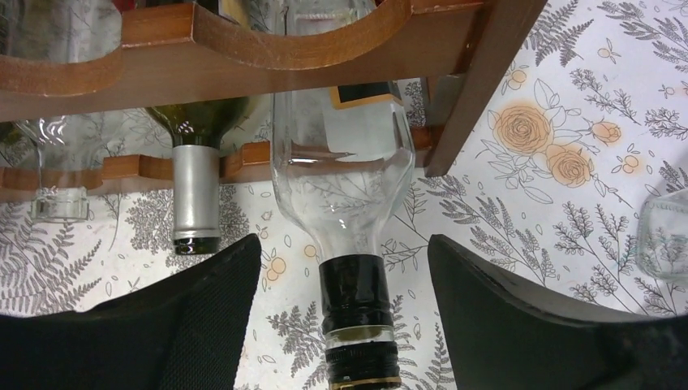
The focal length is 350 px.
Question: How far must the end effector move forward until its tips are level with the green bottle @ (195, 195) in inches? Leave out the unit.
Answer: 2.3

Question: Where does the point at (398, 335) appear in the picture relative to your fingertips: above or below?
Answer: below

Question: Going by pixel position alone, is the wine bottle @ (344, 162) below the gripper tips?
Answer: no

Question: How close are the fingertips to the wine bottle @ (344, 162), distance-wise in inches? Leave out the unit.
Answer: 1.4

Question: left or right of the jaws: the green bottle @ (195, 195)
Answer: left

